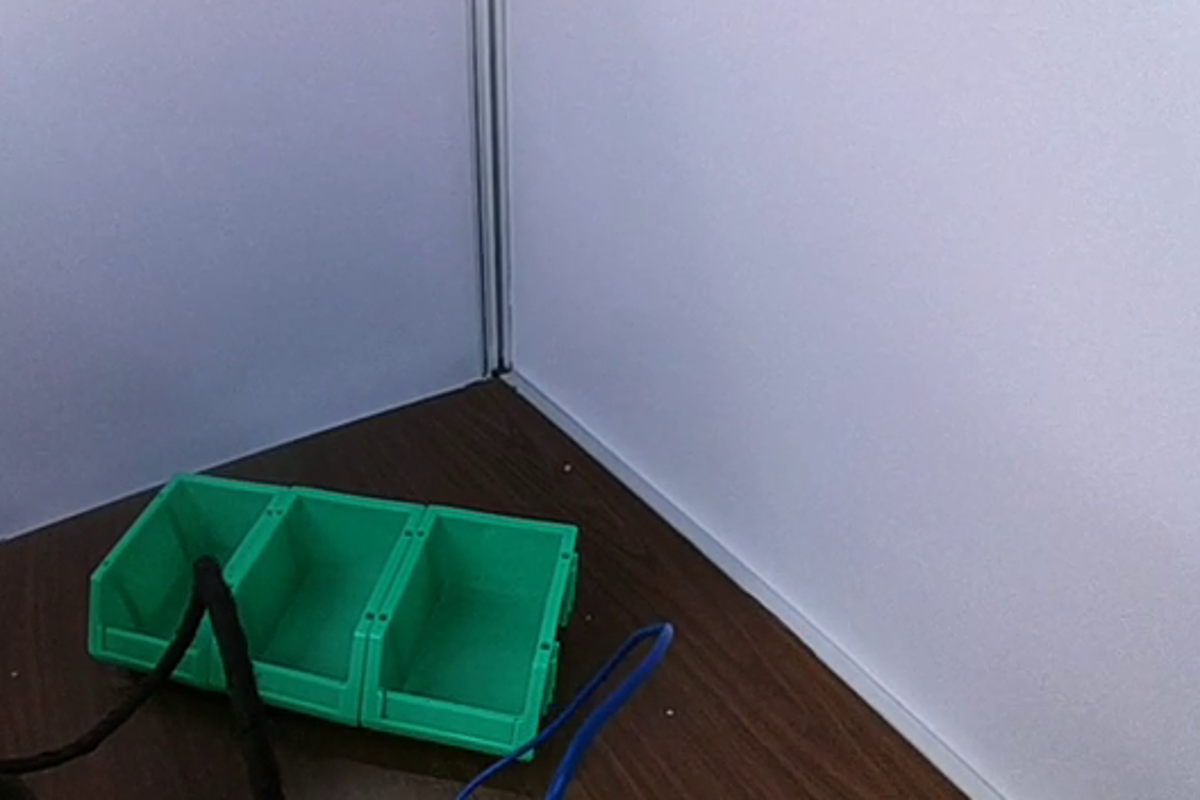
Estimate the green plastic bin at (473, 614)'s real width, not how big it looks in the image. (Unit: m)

approximately 0.124 m

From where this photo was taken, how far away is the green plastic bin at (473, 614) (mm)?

approximately 621 mm

